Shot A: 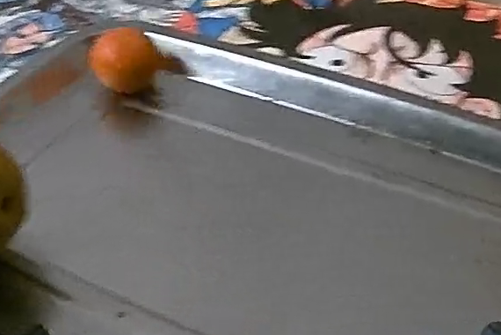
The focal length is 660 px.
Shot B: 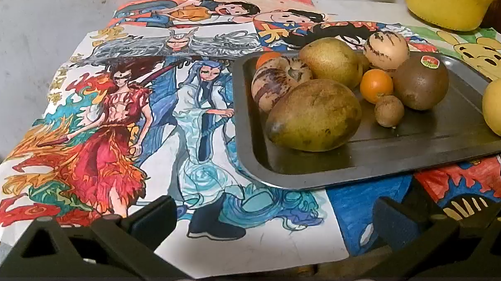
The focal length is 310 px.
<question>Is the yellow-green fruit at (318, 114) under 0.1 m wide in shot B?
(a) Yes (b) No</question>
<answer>(a) Yes</answer>
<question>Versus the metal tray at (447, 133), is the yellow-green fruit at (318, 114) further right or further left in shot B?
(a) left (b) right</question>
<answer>(a) left</answer>
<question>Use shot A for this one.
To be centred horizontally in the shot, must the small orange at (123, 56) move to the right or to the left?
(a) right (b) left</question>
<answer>(a) right</answer>
